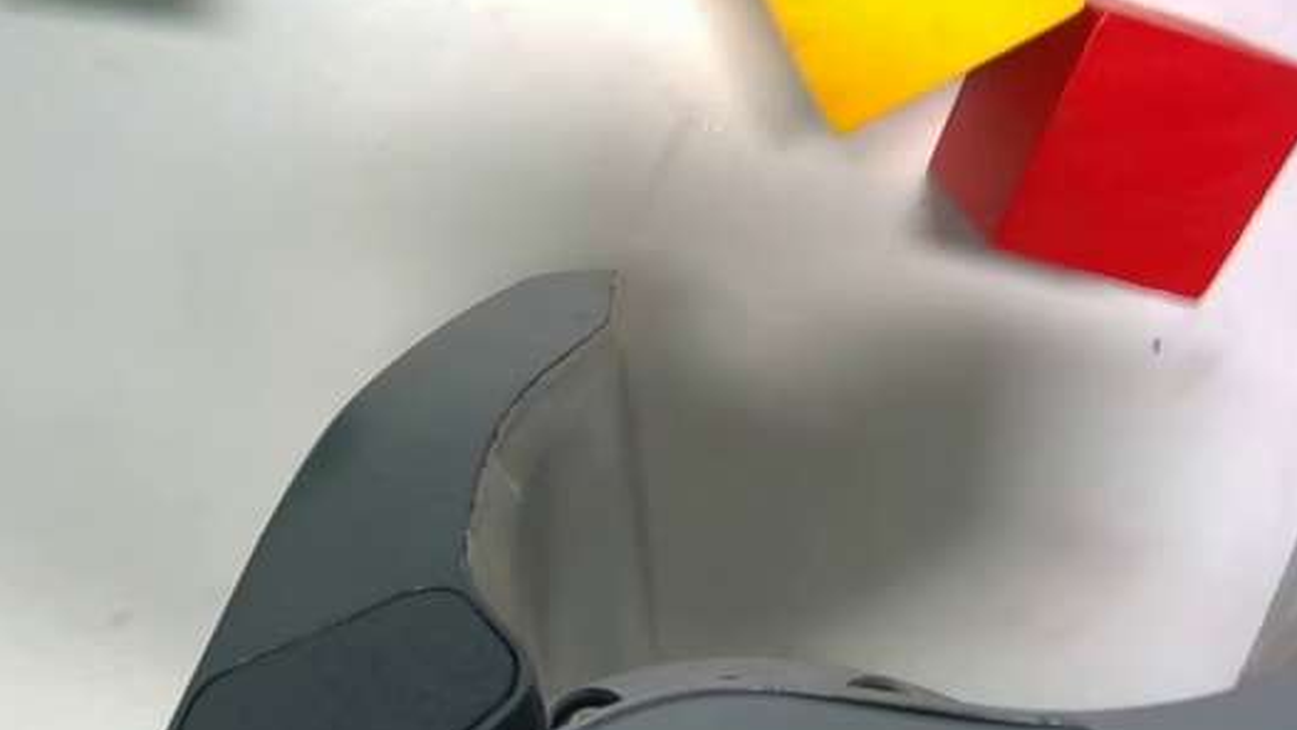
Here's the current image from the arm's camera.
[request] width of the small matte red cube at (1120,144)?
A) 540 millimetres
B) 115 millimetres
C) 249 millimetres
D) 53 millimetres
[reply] D)
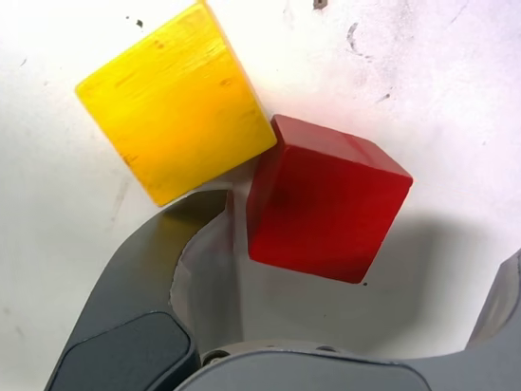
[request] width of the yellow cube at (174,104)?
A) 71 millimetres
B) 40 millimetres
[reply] B)
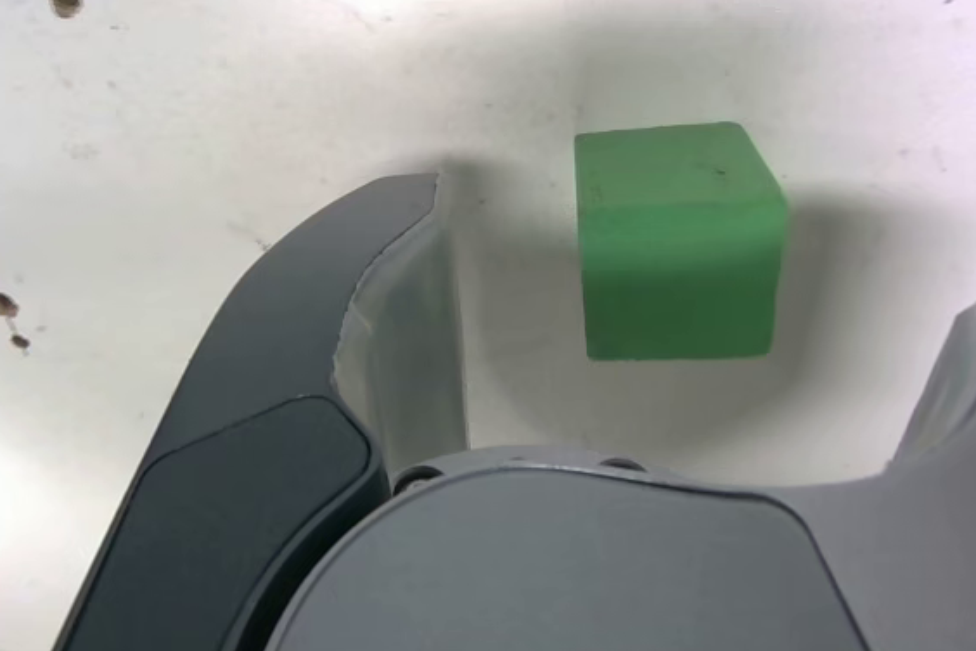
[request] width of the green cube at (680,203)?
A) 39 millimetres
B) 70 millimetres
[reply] A)
